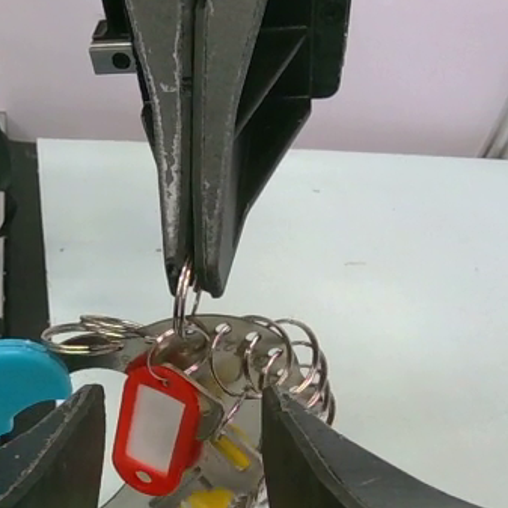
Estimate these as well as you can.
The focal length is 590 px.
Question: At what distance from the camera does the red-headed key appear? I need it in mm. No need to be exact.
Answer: 164 millimeters

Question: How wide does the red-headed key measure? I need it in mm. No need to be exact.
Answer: 22 millimeters

